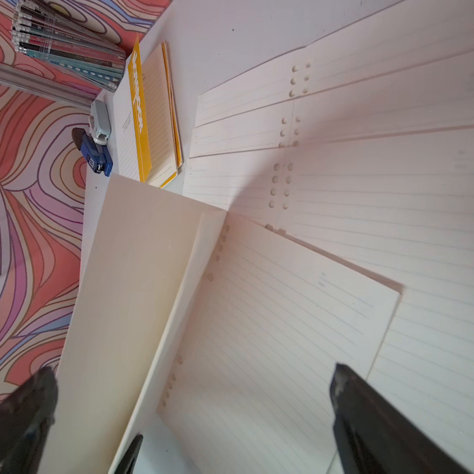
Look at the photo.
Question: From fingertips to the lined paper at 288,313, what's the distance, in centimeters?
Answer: 14.9 cm

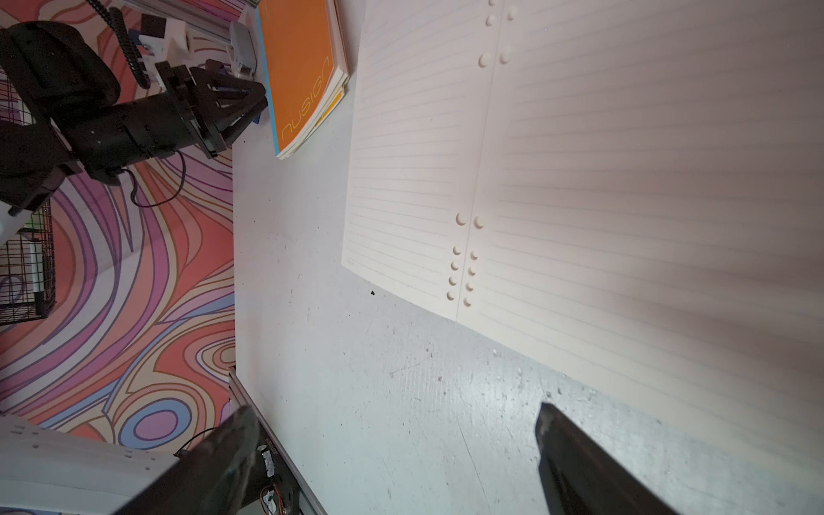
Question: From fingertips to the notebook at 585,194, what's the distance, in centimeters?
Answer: 12.6 cm

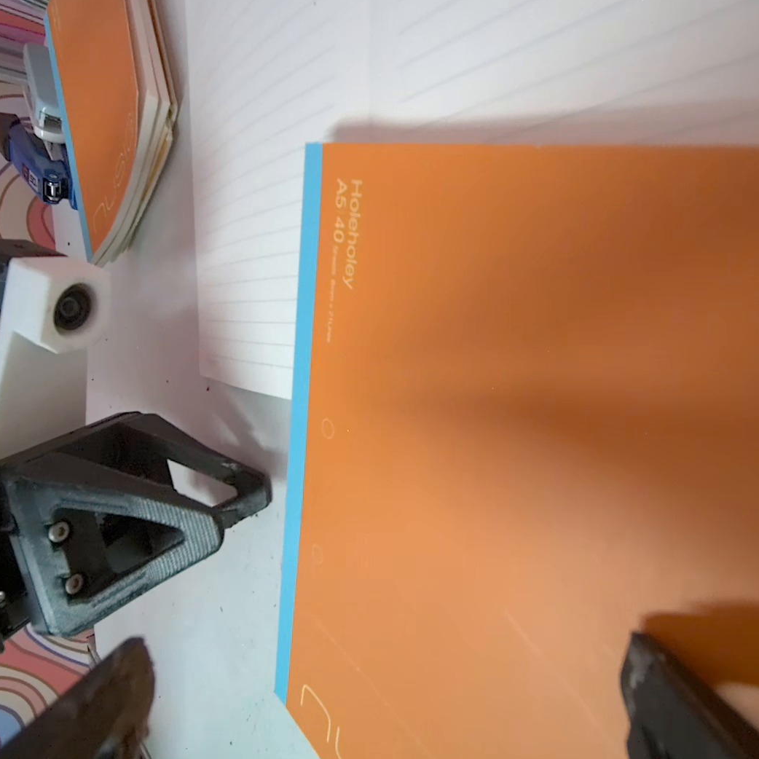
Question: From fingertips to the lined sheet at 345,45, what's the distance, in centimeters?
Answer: 16.0 cm

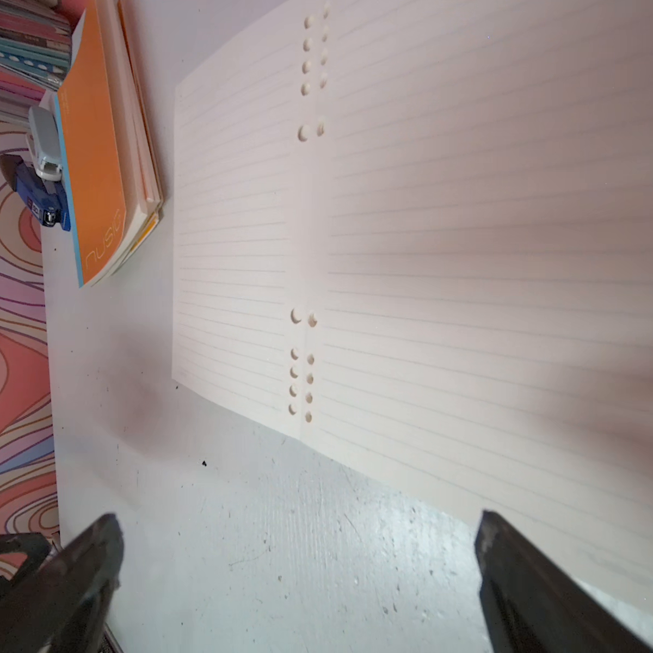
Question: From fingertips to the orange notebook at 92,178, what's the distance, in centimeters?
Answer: 37.4 cm

